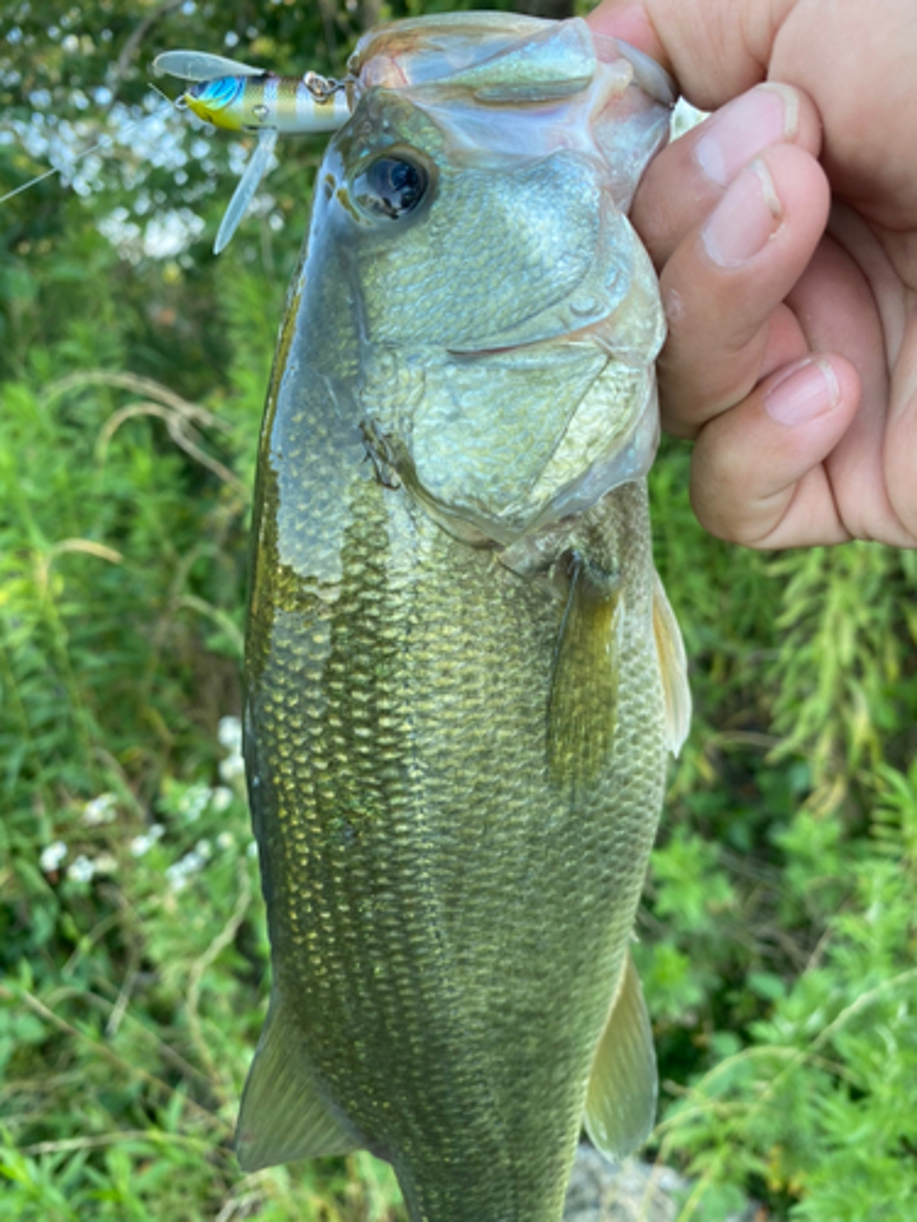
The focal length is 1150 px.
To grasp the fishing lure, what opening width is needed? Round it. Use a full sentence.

For the fishing lure, the width is 3 cm.

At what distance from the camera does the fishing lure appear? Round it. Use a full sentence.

The fishing lure is at a depth of 18 cm.

